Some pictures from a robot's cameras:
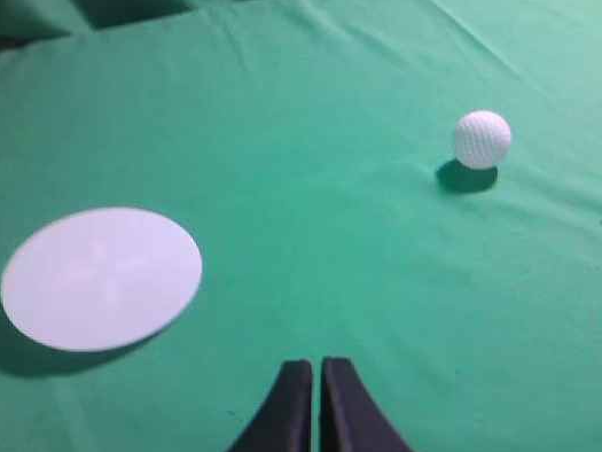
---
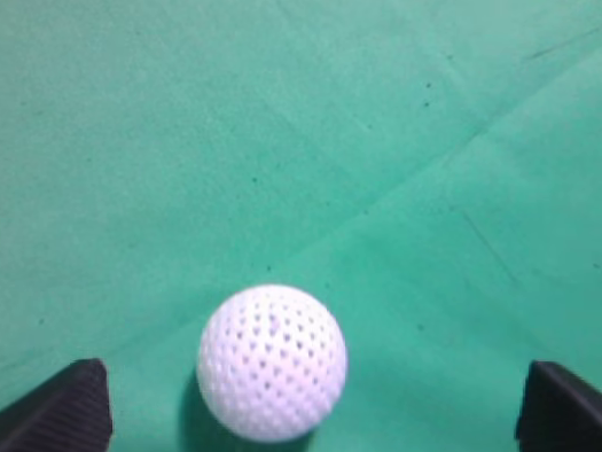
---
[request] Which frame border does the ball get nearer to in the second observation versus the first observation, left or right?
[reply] left
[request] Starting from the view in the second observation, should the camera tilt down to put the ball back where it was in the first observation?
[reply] yes
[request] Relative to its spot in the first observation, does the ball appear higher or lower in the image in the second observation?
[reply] lower
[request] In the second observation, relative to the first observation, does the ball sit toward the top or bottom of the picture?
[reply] bottom
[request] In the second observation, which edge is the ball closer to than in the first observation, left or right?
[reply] left
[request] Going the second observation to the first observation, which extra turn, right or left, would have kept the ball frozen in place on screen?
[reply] right
